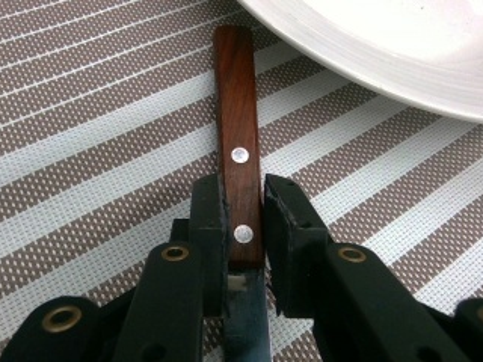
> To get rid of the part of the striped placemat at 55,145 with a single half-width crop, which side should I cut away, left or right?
Left.
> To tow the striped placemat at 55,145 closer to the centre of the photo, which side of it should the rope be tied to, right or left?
Right.
